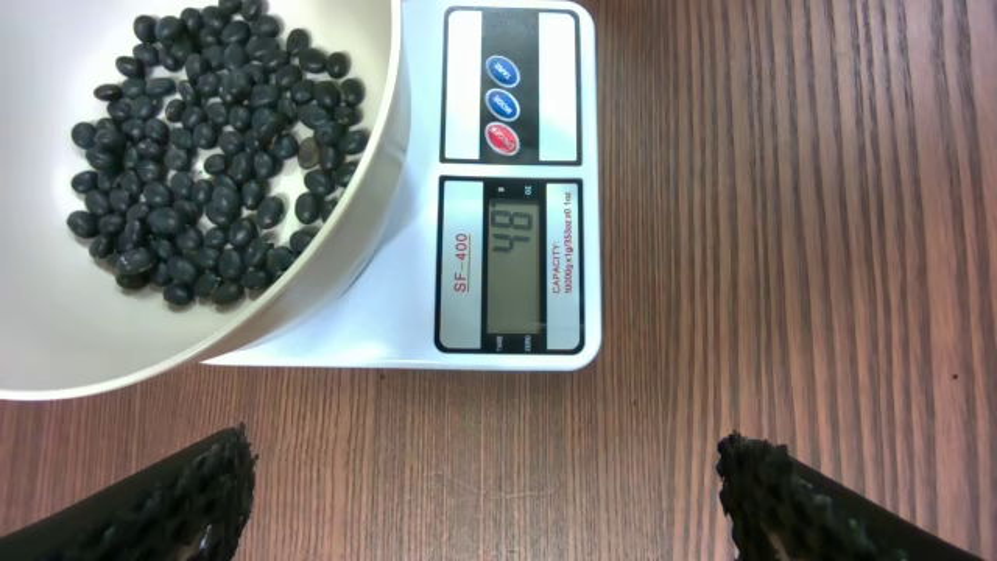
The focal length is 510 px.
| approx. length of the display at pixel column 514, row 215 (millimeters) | 52 |
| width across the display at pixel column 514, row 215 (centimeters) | 2 |
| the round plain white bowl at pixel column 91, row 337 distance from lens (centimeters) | 16 |
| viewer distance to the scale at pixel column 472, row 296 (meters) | 0.19 |
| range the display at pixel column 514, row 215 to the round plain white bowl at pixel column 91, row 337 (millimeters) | 147 |
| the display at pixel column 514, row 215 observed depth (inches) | 8 |
